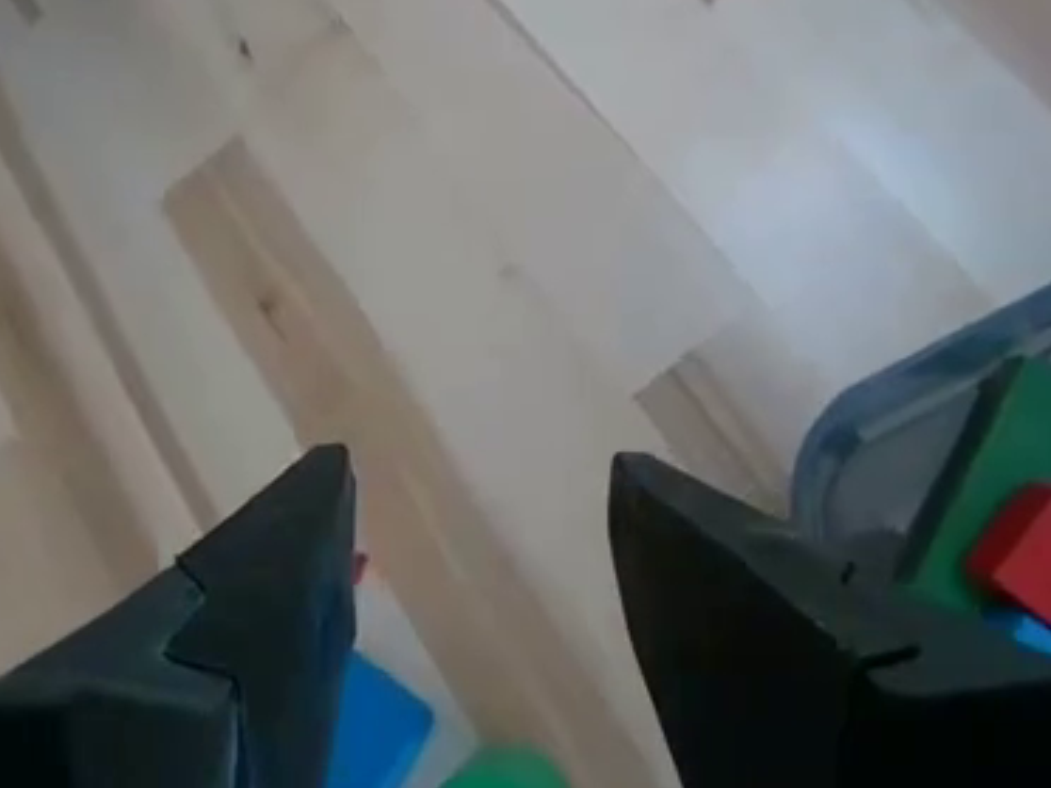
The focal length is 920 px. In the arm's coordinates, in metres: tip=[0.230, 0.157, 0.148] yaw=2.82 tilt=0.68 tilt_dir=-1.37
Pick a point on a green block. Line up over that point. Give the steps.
Green block: at (1041, 436)
Going straight down, the gripper lands at: (649, 512)
Error right in the picture ≈ 0.090 m
Error up in the picture ≈ 0.015 m
Picture right, in the arm's axes = (cos(yaw), sin(yaw)) = (cos(2.82), sin(2.82)) = (-0.949, 0.316)
Picture up, in the arm's axes = (-sin(yaw), cos(yaw)) = (-0.316, -0.949)
Move = error right * picture right + error up * picture up = 0.090 * (-0.949, 0.316) + 0.015 * (-0.316, -0.949) = (-0.090, 0.014) m
Goal = tip + move = (0.230, 0.157) + (-0.090, 0.014) = (0.140, 0.171) m
Length of the move = sqrt((-0.090)^2 + 0.014^2) = 0.091 m
Lined up before the move (within 0.02 m)? 0.091 >= 0.02, so no
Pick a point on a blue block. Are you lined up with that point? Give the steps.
Blue block: at (388, 718)
Going straight down, the gripper lands at: (649, 512)
Error right in the picture ≈ -0.067 m
Error up in the picture ≈ -0.054 m
Picture right, in the arm's axes = (cos(yaw), sin(yaw)) = (cos(2.82), sin(2.82)) = (-0.949, 0.316)
Picture up, in the arm's axes = (-sin(yaw), cos(yaw)) = (-0.316, -0.949)
Move = error right * picture right + error up * picture up = -0.067 * (-0.949, 0.316) + (-0.054) * (-0.316, -0.949) = (0.081, 0.030) m
Goal = tip + move = (0.230, 0.157) + (0.081, 0.030) = (0.311, 0.187) m
Length of the move = sqrt(0.081^2 + 0.030^2) = 0.086 m
Lined up (within 0.02 m)? 0.086 >= 0.02, so no
